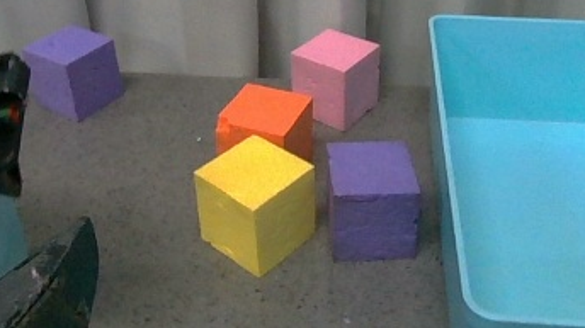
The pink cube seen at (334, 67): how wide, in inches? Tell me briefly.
Looks like 3.2 in.
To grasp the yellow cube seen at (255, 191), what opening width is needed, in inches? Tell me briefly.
The yellow cube seen at (255, 191): about 3.7 in.
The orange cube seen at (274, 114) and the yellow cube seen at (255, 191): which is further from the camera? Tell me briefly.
The orange cube is further away.
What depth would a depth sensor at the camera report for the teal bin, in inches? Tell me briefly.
The camera is 24.1 in from the teal bin.
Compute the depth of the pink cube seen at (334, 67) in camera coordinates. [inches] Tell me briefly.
That's 23.4 in.
